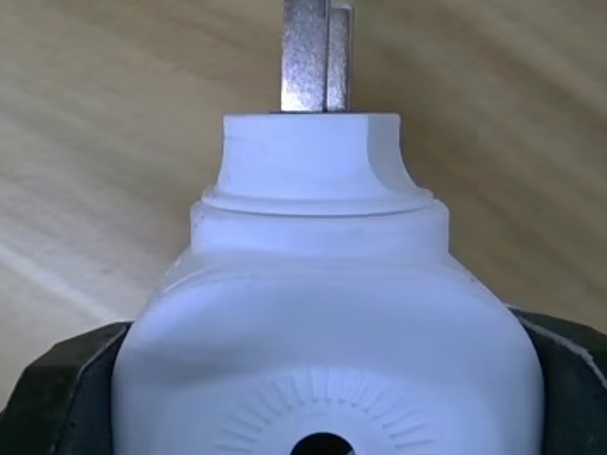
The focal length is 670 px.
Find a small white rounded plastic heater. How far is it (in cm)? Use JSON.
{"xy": [329, 408], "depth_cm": 8.0}
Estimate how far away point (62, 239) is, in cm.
12.4
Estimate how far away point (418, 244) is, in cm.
8.4
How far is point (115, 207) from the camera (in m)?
0.12
